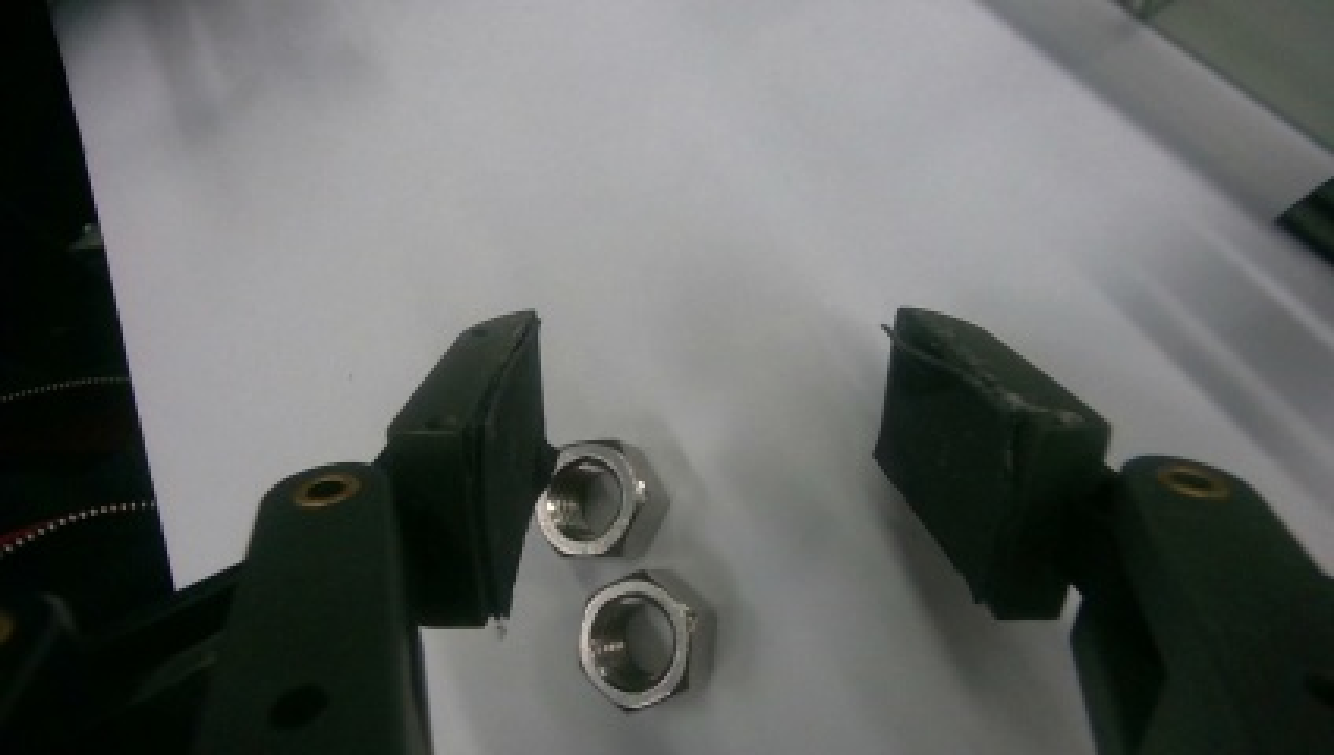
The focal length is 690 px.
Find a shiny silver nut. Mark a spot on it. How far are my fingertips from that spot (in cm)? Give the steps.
Where the fingertips would meet: at (720, 416), depth ≈ 11.2 cm
Shiny silver nut: at (646, 630), depth ≈ 12.0 cm
Ahead = object depth - fingertip depth = 12.0 - 11.2 = 0.8 cm
Right of the fingertips ≈ -1.2 cm
Down from the fingertips ≈ 3.8 cm
Distance = √(ahead² + right² + down²) = √(0.8² + (-1.2)² + 3.8²) = 4.1 cm
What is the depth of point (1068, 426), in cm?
6.9
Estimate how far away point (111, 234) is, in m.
0.222
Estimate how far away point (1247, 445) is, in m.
0.097
